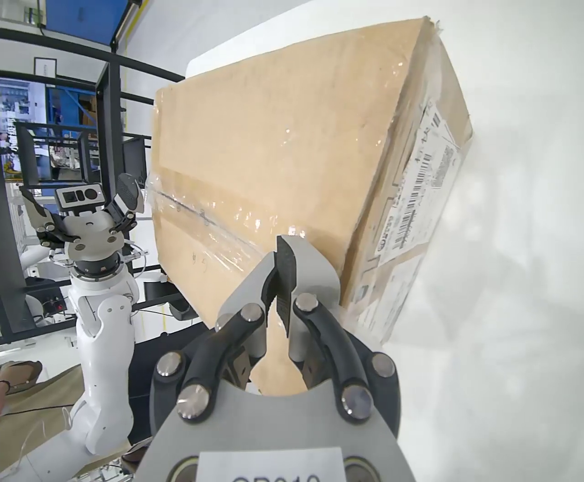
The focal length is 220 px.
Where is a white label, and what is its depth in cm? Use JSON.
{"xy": [311, 464], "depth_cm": 5.2}
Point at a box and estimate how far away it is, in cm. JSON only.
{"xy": [337, 141], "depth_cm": 11.6}
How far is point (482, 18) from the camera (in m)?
0.17
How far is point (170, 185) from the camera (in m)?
0.27
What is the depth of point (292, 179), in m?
0.12
